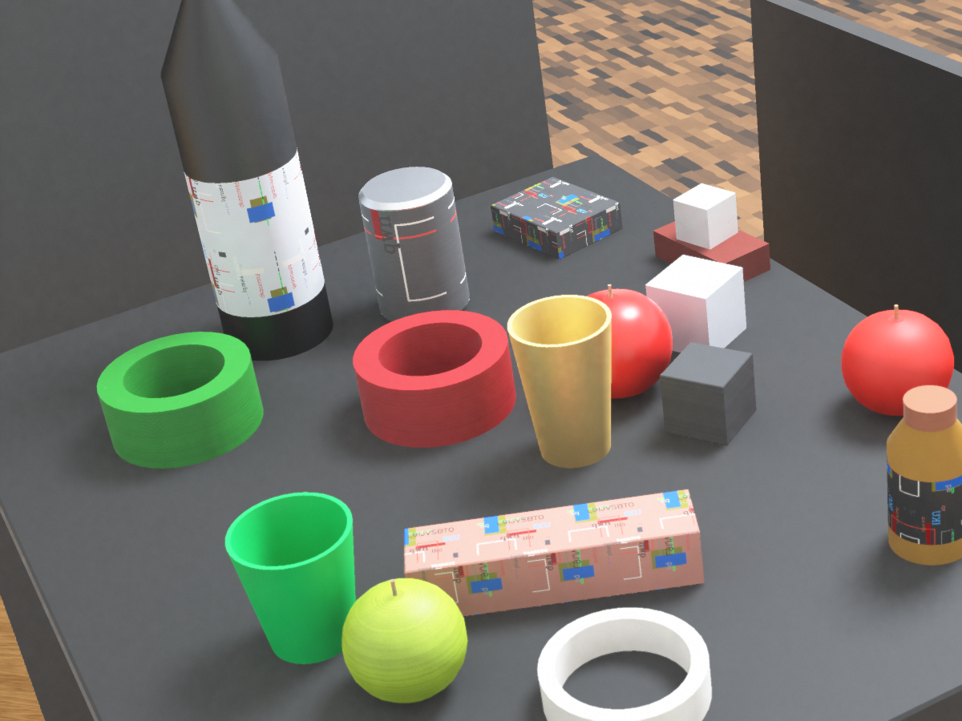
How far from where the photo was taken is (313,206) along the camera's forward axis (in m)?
1.623

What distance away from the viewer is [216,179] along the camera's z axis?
49.49 inches

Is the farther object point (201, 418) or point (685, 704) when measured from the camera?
point (201, 418)

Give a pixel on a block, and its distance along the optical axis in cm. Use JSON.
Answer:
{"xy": [701, 301], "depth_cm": 122.1}

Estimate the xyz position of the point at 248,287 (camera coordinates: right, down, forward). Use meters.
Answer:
(-0.180, -0.057, 1.301)

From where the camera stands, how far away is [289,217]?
1288 millimetres

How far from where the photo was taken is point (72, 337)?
4.642 feet

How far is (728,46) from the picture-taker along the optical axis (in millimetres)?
4366

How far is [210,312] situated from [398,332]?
24.5cm

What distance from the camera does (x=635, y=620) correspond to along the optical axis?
964 millimetres

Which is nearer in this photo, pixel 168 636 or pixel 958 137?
pixel 168 636

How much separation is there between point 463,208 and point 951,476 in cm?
65.8

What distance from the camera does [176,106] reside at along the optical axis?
4.069 ft

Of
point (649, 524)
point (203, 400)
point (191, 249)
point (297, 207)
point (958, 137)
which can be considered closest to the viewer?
point (649, 524)

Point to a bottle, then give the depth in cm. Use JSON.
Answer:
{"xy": [926, 478], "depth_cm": 97.5}

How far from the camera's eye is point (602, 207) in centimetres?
143.1

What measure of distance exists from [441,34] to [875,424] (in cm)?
66.2

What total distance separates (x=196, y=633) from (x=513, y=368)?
0.343 meters

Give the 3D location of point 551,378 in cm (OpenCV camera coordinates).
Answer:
(4.6, 1.2, 110.3)
